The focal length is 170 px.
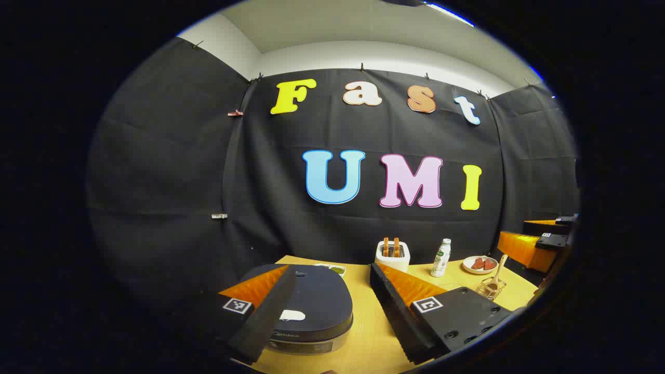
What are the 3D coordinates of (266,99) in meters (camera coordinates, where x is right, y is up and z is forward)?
(-0.452, 0.702, 0.926)

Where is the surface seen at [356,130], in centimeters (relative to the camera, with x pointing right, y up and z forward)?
(13.2, 37.3, 85.8)

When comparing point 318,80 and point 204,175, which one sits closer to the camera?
point 204,175

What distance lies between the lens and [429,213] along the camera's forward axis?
76.8 cm

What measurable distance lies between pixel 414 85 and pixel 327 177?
0.920 metres

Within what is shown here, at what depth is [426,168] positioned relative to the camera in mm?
781

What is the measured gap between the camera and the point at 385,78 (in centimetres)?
82.5

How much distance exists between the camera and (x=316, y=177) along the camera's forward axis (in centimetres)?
86.6

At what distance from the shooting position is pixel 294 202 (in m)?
0.866

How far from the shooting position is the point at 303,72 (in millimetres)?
911

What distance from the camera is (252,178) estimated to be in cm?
89.5

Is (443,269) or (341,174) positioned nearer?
(443,269)

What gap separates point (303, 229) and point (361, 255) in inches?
13.85

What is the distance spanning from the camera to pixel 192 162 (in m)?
0.619

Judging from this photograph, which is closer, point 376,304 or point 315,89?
point 376,304

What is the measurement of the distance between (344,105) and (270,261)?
115.0cm

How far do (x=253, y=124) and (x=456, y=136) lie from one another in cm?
126.1
